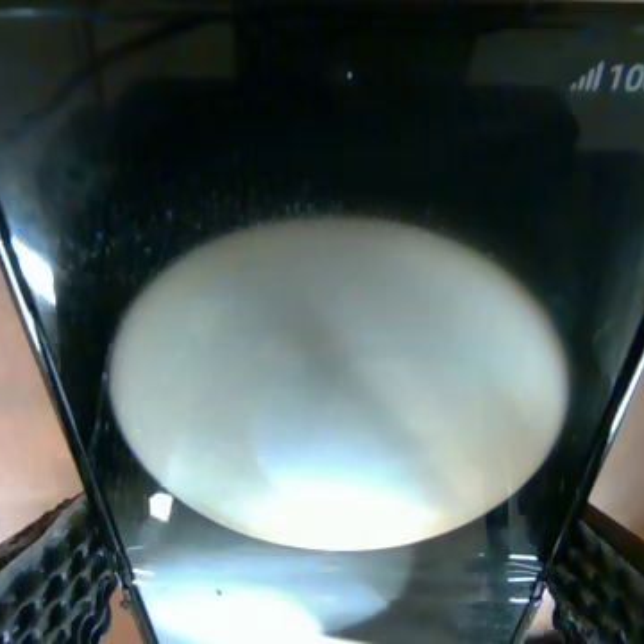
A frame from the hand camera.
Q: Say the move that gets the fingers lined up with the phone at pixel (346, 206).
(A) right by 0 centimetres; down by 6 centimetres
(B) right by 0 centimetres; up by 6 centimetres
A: B
